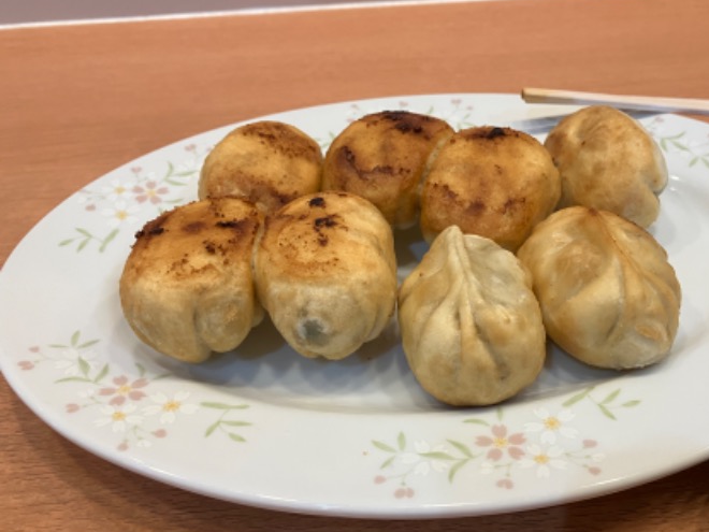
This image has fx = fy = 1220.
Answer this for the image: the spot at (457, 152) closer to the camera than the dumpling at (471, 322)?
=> no
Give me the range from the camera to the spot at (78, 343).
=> 0.359 metres
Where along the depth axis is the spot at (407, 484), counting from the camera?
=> 0.310 metres
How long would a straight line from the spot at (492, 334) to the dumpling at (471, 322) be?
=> 0.007 metres
